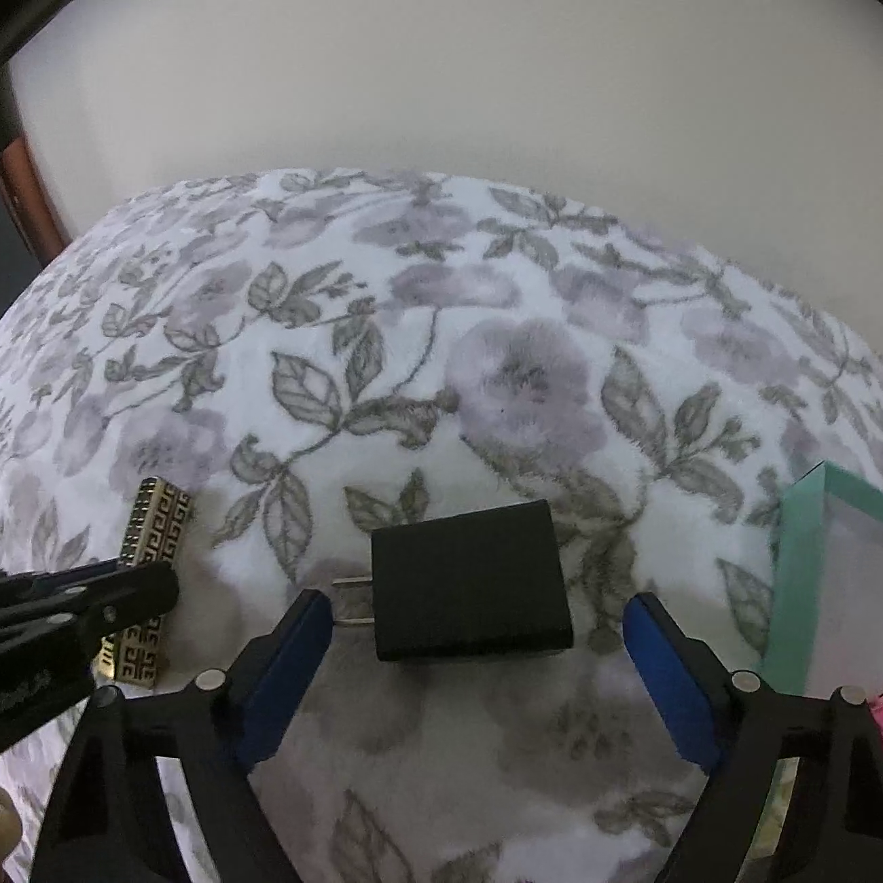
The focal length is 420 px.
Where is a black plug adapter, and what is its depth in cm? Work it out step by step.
Position in the image: (475, 583)
Edges: (373, 598), (562, 573)
Span in the image = sqrt((562 - 373)^2 + (598 - 573)^2) = 191 px
Real span ≈ 5.0 cm
Depth = focal length * real span / span in the image = 420 * 5.0 / 191 = 11.0 cm
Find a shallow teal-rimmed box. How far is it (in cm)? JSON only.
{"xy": [804, 510], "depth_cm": 12.1}
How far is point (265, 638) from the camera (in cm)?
8.1
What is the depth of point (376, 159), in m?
0.29
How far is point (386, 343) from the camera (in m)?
0.18
